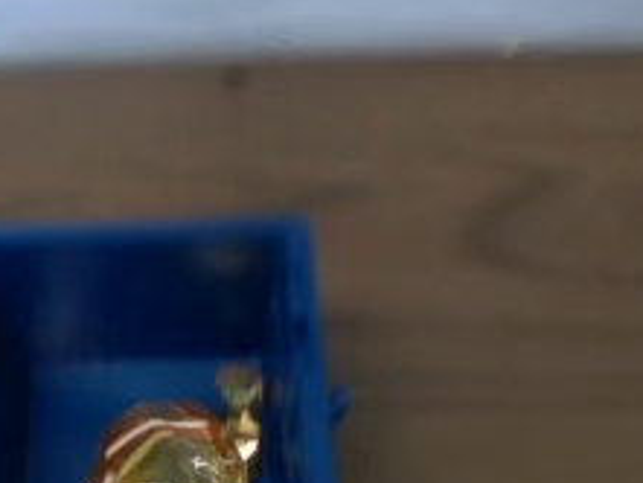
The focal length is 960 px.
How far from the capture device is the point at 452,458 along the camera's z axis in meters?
0.328

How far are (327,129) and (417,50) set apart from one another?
0.054m

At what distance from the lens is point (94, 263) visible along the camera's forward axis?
0.877ft

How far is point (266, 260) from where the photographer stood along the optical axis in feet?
0.905

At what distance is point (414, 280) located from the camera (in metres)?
0.362

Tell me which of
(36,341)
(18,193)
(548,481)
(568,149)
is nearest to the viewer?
(36,341)

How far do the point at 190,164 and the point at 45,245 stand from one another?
0.398 feet

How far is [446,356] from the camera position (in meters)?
0.347

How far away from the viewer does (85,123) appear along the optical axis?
0.378 m

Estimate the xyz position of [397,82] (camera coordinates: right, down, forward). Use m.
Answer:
(0.030, -0.066, 0.409)

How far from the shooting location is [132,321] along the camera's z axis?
29.5 cm

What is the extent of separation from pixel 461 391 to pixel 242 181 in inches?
4.51

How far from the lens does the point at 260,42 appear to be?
0.393 m

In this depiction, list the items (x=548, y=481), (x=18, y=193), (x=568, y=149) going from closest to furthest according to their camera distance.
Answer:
1. (x=548, y=481)
2. (x=18, y=193)
3. (x=568, y=149)

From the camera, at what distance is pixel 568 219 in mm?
384

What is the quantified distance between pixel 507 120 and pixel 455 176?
0.038m

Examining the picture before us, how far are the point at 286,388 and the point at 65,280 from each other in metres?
0.072

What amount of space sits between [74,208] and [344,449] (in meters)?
0.135

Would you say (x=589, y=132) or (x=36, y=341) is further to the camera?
(x=589, y=132)

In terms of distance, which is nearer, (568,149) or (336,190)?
(336,190)

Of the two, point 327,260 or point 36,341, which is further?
point 327,260

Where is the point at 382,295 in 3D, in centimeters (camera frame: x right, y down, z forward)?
(2.1, 2.0, 35.7)

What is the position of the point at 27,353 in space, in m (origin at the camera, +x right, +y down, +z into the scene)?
(-0.098, 0.037, 0.308)
